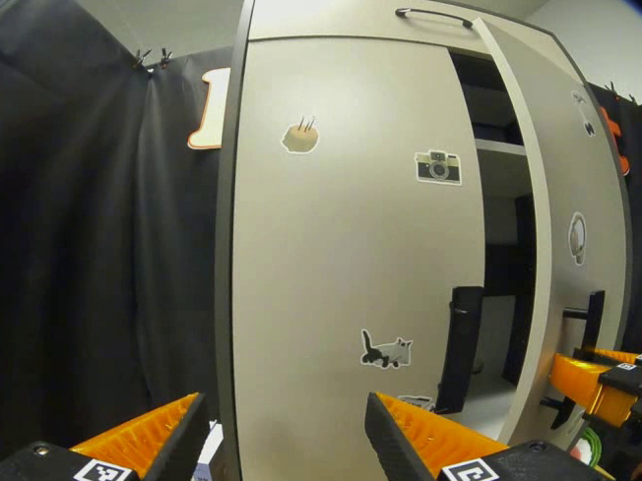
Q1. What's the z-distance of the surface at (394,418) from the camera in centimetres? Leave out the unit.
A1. 11

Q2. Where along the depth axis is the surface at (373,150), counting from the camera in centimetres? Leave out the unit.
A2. 29

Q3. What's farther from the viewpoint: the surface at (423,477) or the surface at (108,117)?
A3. surface at (108,117)

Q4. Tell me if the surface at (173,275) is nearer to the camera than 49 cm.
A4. no

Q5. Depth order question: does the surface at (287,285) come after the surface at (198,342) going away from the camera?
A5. no

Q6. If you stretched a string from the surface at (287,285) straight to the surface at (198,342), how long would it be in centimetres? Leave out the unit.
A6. 53

